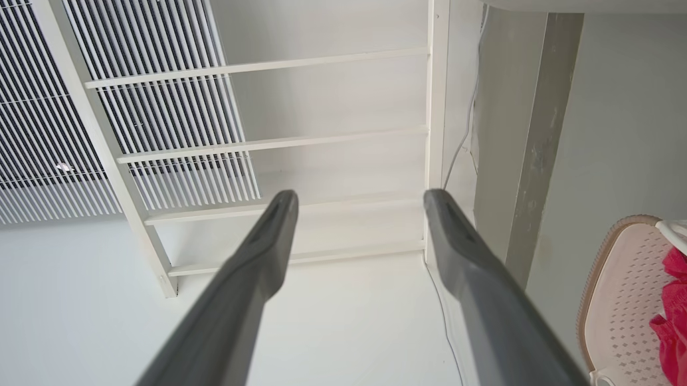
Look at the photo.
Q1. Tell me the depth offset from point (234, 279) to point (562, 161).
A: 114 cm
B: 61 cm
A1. B

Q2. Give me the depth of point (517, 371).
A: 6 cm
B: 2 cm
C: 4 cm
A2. A

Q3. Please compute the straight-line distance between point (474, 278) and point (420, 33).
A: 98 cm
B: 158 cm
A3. A

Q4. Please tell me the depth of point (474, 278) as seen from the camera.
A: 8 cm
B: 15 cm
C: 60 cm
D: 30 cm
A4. A

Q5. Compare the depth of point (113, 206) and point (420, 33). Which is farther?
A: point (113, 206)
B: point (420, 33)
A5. A

